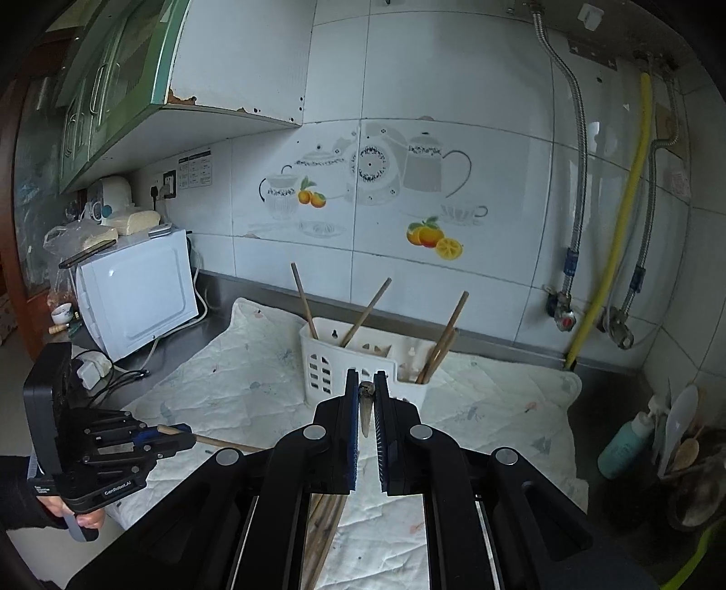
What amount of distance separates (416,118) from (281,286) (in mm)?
452

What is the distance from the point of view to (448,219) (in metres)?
0.43

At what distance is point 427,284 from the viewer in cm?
48.8

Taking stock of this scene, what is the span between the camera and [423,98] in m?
0.36

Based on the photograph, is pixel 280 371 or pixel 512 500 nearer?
pixel 512 500

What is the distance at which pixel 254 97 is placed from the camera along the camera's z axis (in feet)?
1.05

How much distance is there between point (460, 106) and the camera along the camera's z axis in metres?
0.34

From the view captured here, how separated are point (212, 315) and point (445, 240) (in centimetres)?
65.3

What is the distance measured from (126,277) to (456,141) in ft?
2.32

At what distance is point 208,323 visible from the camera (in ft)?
2.25

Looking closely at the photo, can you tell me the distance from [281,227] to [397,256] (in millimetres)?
259

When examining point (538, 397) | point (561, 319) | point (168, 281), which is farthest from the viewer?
point (168, 281)

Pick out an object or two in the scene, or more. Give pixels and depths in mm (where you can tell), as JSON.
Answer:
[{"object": "quilted cloth", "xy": [254, 377], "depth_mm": 496}, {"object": "dark chopstick", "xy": [365, 400]}, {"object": "white microwave", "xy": [136, 291], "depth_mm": 485}, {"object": "white slotted utensil holder", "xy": [325, 370], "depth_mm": 398}, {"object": "yellow hose", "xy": [622, 236]}, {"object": "teal bottle", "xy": [624, 447]}]

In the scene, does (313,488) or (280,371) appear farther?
(280,371)

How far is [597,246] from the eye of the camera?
33.2 cm

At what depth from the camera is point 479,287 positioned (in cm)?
45.2

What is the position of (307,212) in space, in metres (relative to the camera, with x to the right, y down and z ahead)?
(-0.108, -0.190, 0.523)

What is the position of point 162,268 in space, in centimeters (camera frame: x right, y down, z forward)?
(-47.7, -9.7, 53.9)
